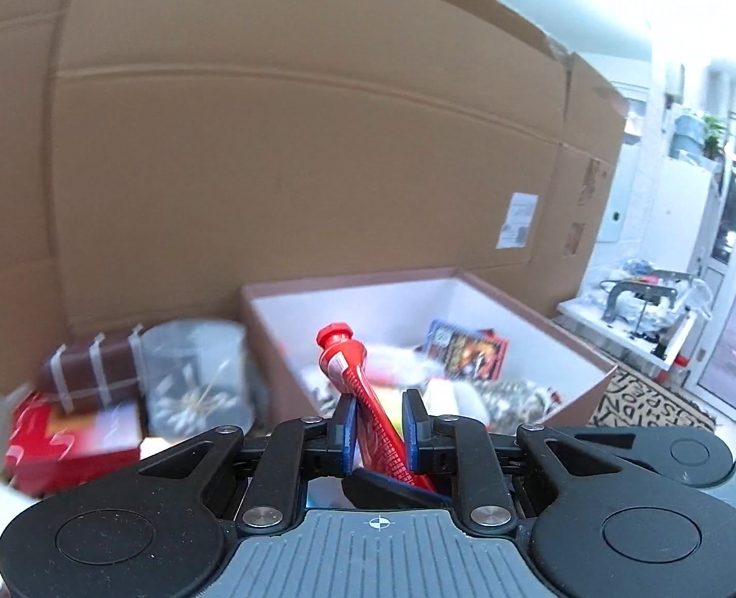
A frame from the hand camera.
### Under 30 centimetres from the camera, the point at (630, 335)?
No

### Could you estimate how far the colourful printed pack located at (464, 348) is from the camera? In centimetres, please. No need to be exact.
Roughly 42 centimetres

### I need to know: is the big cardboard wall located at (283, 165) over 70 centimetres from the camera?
No

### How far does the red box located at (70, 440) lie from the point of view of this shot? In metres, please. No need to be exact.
Roughly 0.25 metres

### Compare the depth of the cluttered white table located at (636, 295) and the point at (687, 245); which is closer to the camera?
The cluttered white table located at (636, 295)

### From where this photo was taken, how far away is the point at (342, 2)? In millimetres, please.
Roughly 293 millimetres

